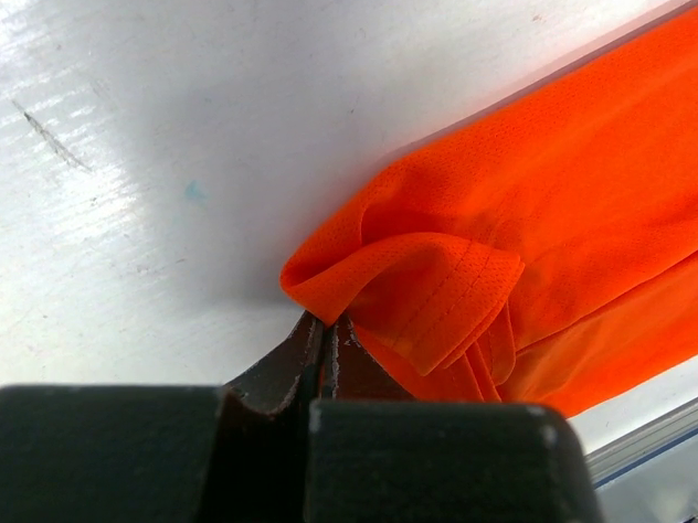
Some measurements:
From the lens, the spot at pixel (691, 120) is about 15.2 cm away.
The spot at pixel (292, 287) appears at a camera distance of 13.1 cm.
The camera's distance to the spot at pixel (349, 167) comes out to 12.6 cm.
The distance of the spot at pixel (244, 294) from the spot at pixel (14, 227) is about 6.3 cm.
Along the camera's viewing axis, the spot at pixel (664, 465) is 44.6 cm out.
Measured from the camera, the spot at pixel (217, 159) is 11.1 cm away.
